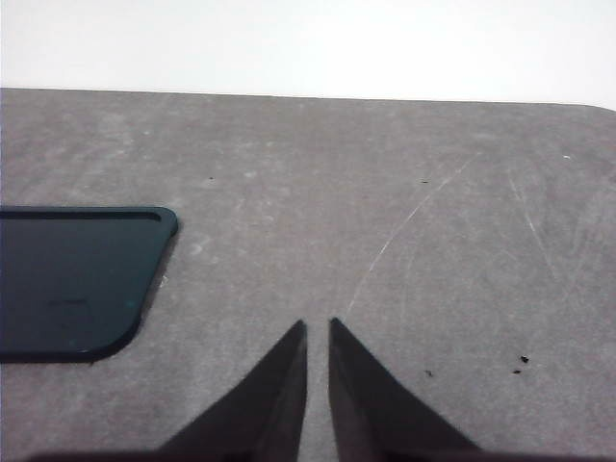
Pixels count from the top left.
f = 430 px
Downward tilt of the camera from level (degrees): 34
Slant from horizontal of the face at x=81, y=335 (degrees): 5
